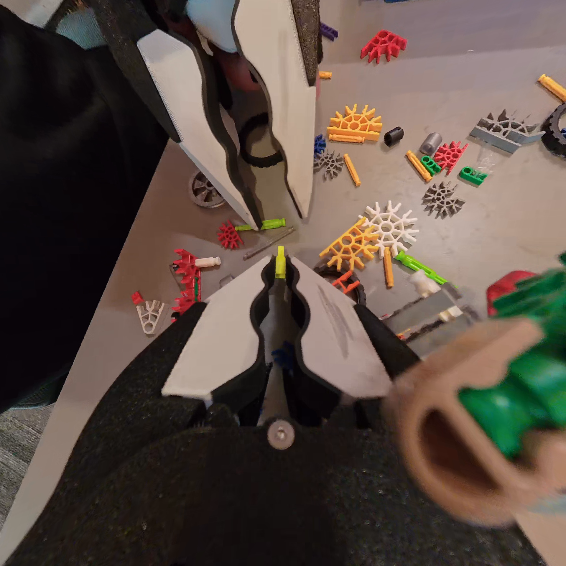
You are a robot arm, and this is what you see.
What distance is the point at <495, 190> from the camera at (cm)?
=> 14.8 cm
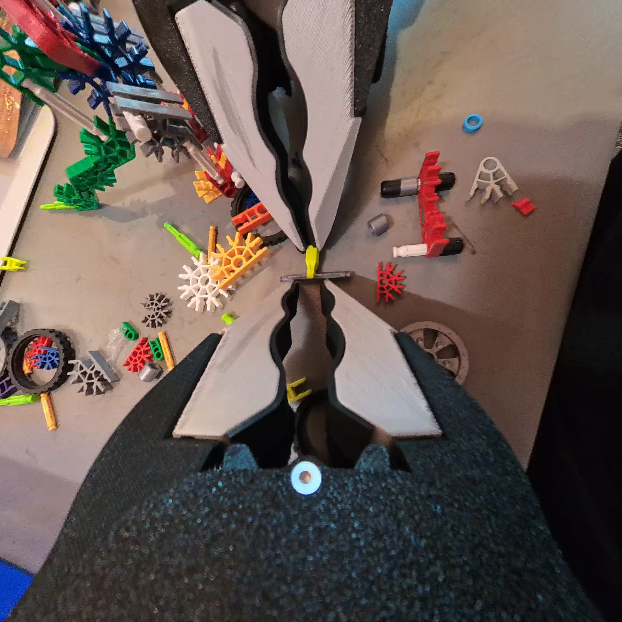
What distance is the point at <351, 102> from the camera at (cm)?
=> 9.8 cm
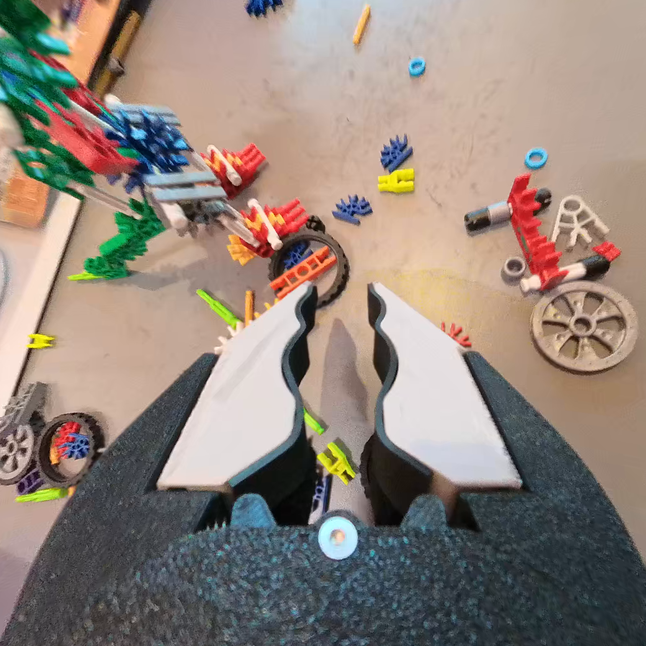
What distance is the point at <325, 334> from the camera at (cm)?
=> 18.3 cm
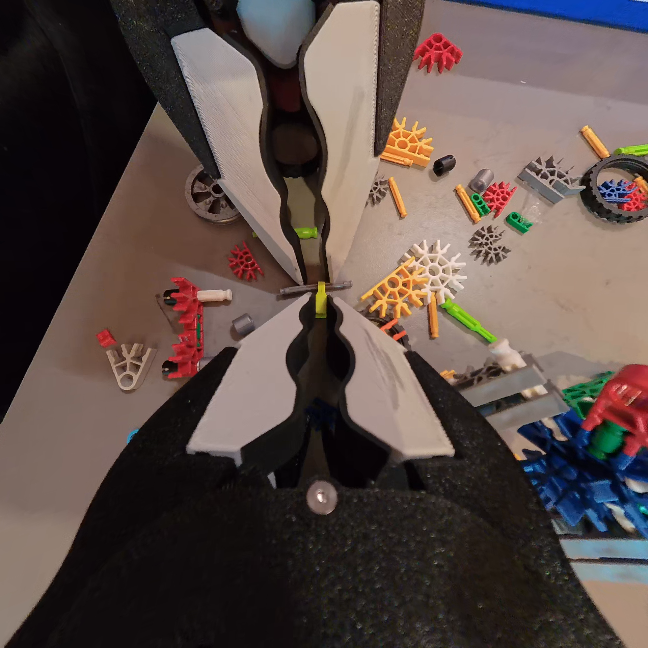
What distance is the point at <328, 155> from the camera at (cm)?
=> 10.5 cm
